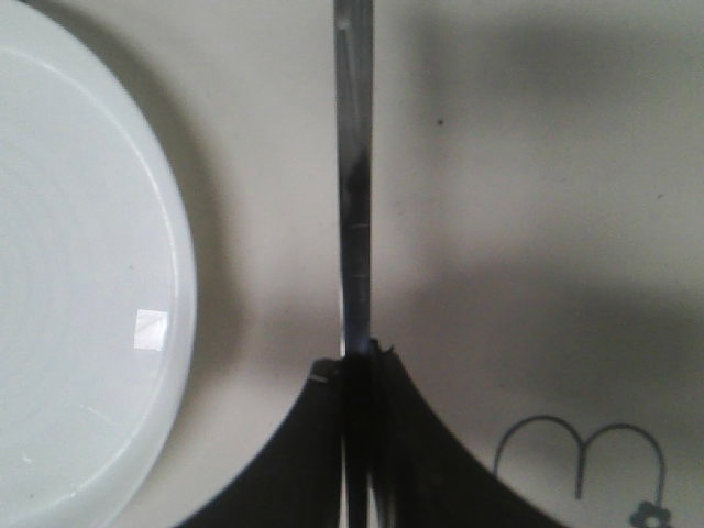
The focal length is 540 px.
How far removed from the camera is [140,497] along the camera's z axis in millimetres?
170

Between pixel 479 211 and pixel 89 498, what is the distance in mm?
141

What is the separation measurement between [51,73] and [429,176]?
0.370 feet

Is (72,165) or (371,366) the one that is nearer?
(371,366)

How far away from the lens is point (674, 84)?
153 mm

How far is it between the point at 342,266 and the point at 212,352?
7.7 cm

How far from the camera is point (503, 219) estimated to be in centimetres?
15.9

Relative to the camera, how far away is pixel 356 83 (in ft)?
0.297

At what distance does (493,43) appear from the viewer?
15.7cm

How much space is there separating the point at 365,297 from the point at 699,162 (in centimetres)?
11.0

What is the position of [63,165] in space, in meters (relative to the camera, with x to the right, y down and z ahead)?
(-0.086, -0.026, 0.165)

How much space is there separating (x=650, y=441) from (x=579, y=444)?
2.0 centimetres

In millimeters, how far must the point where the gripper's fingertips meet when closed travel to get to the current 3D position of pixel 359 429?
7

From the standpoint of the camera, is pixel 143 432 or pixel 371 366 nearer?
pixel 371 366

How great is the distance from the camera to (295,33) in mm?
161

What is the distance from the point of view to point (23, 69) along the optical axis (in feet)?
0.524

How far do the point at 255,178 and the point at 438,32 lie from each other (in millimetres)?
68

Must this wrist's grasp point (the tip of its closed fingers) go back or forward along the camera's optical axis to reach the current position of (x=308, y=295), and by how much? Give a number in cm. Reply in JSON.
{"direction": "forward", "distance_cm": 4.6}

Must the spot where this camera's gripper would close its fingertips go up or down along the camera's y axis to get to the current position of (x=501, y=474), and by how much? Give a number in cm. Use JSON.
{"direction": "down", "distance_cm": 3.4}

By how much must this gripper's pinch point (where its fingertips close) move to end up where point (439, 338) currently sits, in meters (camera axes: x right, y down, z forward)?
(0.024, -0.006, 0.044)

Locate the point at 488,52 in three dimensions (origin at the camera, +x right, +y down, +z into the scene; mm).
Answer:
(41, -57, 157)

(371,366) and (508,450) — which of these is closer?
(371,366)

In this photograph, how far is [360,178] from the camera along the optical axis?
0.309ft

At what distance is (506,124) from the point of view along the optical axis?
157mm

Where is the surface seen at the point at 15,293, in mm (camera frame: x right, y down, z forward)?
(-103, 13, 169)
